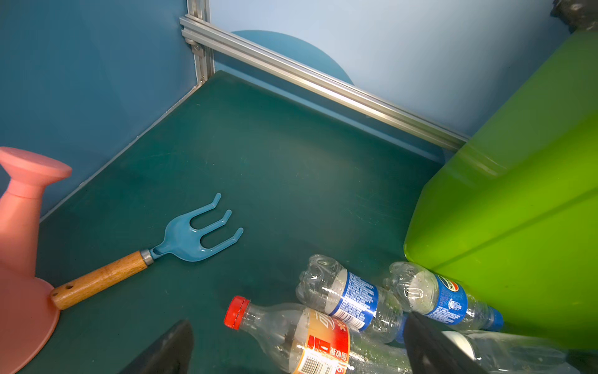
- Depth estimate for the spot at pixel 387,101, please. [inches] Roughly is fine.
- 17 inches.
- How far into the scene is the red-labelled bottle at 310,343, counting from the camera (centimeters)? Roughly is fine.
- 20 centimeters.
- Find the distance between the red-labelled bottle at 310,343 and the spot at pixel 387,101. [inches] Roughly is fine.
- 17 inches.
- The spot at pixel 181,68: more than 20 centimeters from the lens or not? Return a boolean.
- True
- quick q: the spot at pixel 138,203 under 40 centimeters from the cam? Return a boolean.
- True
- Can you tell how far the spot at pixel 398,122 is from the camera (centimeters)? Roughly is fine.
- 43 centimeters.
